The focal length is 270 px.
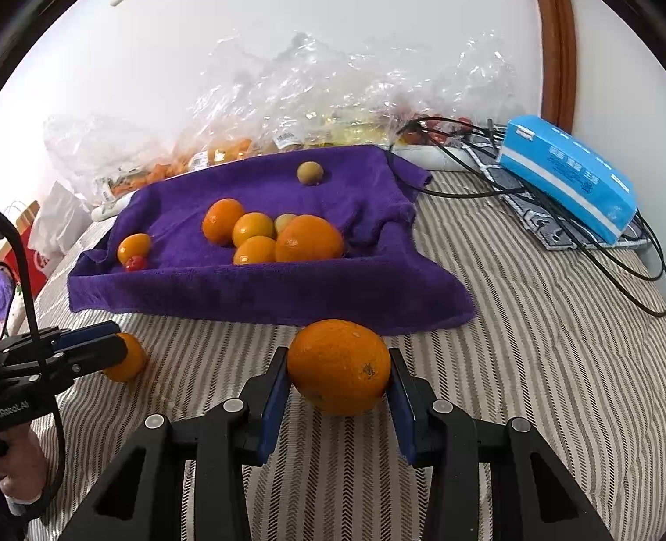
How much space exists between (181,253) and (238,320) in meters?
0.119

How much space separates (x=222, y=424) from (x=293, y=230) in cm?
11.7

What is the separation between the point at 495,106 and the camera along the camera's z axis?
0.342 m

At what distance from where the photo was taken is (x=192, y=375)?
0.461ft

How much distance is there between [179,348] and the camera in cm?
15.8

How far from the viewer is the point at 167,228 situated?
280 millimetres

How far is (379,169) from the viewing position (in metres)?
0.232

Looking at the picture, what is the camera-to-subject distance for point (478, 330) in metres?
0.139

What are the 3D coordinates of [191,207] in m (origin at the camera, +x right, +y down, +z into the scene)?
(-0.181, -0.083, 0.308)

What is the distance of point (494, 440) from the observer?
0.059 metres

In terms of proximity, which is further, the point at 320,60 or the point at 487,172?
the point at 320,60

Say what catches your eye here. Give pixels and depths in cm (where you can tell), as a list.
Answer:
- blue tissue pack [568,176]
- larger orange [338,367]: 9.2 cm
- purple towel-lined tray [263,290]: 15.1 cm

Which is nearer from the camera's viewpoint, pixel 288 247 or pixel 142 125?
pixel 288 247

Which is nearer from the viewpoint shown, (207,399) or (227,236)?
(207,399)

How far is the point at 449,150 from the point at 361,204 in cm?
14.9

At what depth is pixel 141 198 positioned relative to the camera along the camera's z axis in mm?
303

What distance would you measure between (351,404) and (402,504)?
0.054 meters

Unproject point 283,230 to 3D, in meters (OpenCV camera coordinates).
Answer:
(-0.031, -0.025, 0.166)
